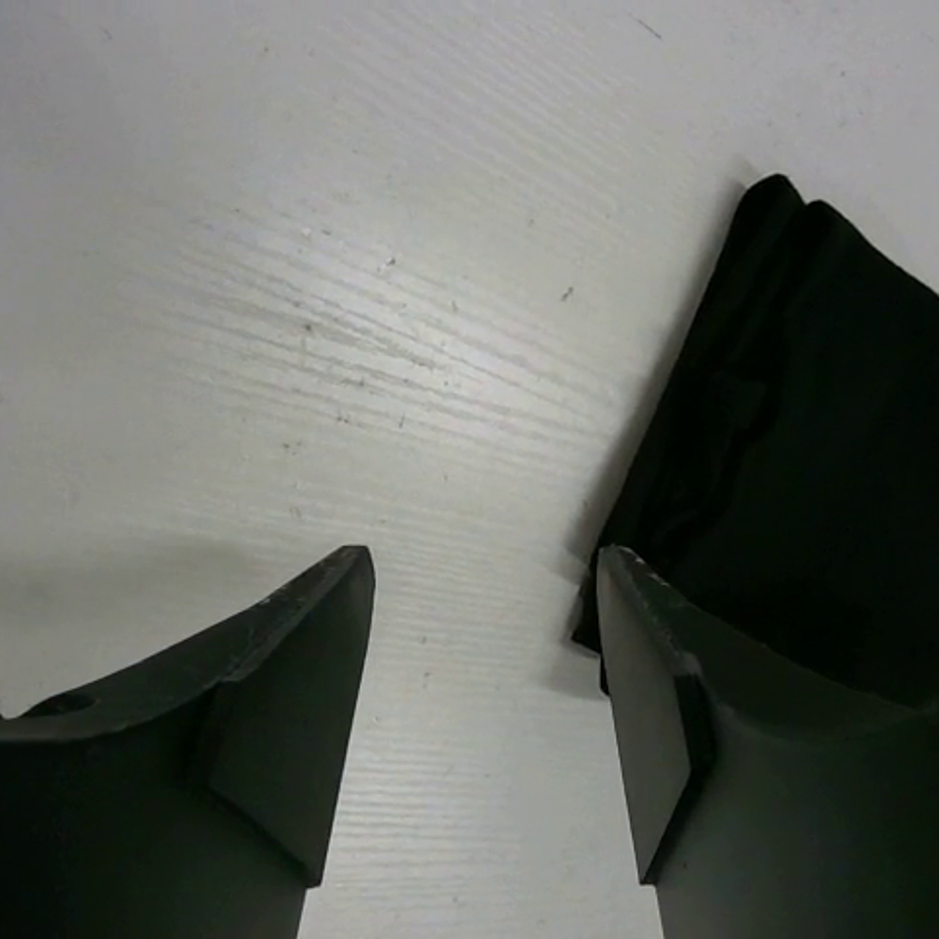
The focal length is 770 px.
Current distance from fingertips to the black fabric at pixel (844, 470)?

About 19.3 cm

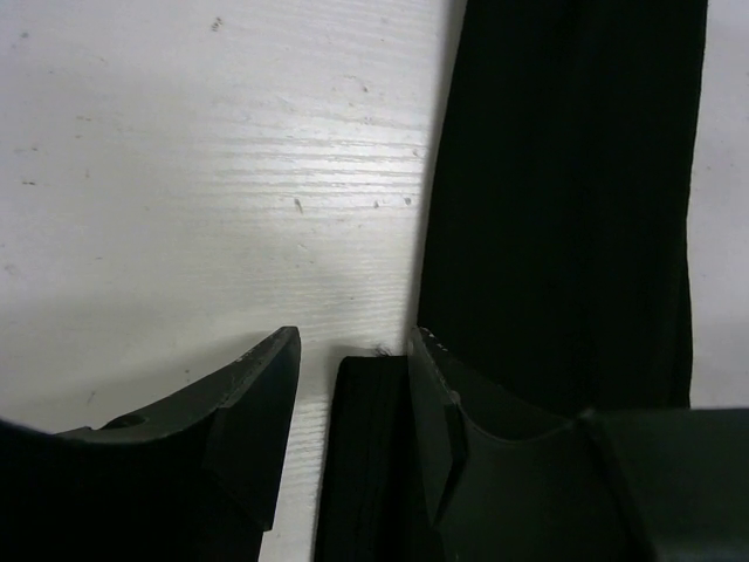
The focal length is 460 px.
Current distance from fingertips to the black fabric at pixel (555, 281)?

About 10.5 cm

